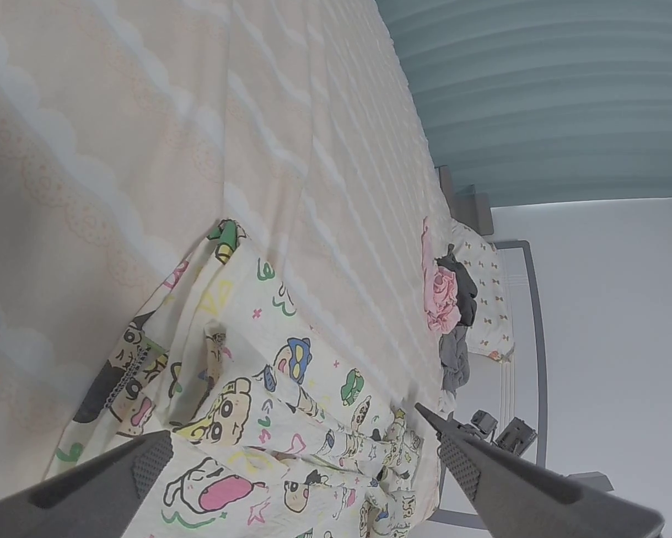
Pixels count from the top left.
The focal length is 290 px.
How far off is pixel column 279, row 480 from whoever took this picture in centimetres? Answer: 15.3
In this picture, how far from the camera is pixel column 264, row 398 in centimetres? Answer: 15.6
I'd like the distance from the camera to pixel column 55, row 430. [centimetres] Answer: 7.3
